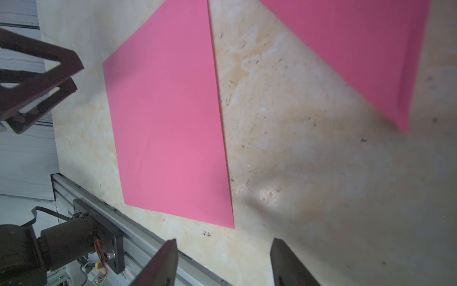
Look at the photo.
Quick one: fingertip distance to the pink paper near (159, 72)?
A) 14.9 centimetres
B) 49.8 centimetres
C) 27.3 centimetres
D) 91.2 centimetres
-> A
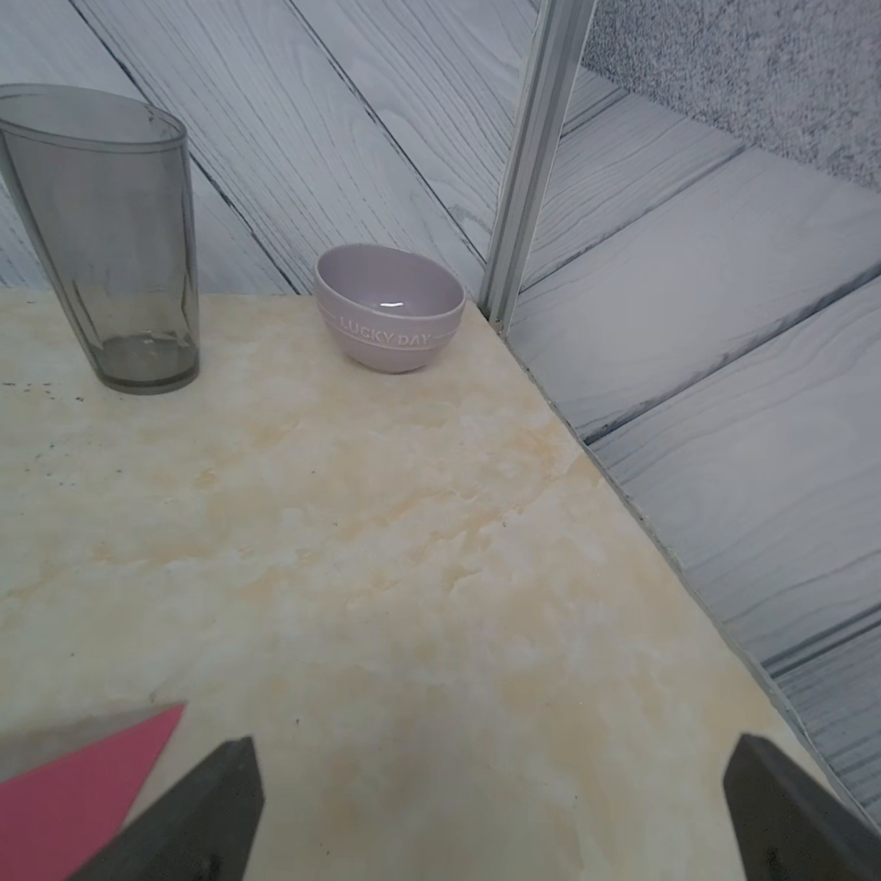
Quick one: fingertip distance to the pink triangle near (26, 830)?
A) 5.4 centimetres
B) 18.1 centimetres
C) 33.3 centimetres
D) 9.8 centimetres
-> B
